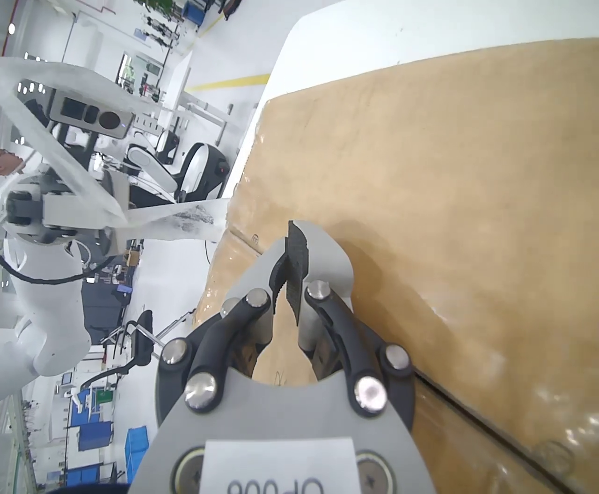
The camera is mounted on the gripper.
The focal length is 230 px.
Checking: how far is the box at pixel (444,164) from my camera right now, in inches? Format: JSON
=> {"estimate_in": 3.0}
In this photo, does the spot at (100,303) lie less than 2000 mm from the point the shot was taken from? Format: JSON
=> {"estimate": false}
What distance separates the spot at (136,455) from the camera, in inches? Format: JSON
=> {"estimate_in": 89.0}
